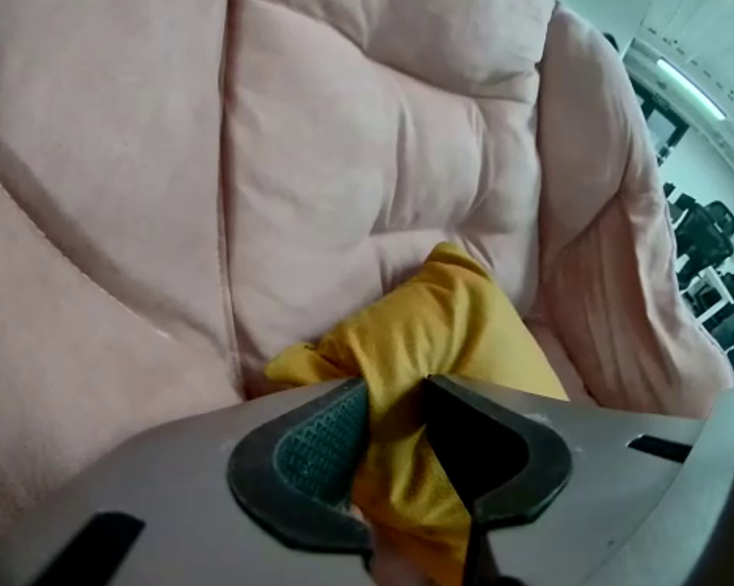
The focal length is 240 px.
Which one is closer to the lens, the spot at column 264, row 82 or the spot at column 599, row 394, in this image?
The spot at column 264, row 82.
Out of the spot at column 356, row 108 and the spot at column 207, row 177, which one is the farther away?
The spot at column 356, row 108.
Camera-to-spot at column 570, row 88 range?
Approximately 6.6 inches.
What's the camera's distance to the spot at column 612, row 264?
Approximately 7.8 inches.
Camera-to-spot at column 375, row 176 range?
Approximately 6.1 inches.
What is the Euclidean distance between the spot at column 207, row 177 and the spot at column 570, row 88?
Approximately 15.5 inches.
